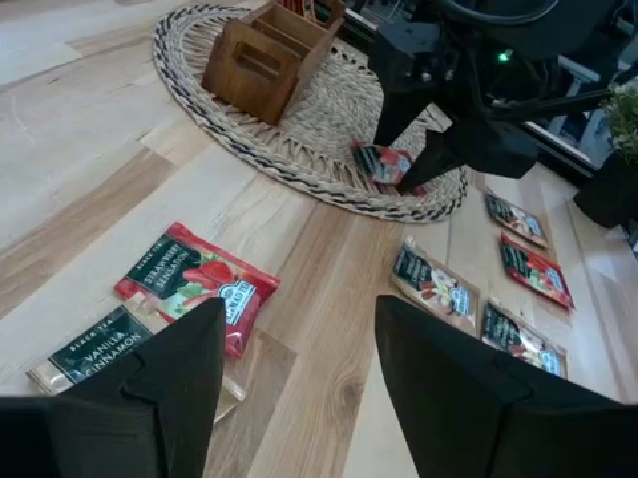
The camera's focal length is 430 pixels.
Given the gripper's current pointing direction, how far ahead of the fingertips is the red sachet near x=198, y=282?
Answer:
It's 5.1 in.
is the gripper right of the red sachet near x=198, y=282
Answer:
yes
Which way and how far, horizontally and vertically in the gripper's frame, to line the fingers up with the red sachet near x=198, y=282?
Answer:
Move the gripper 1.9 in to the left and 2.0 in down.
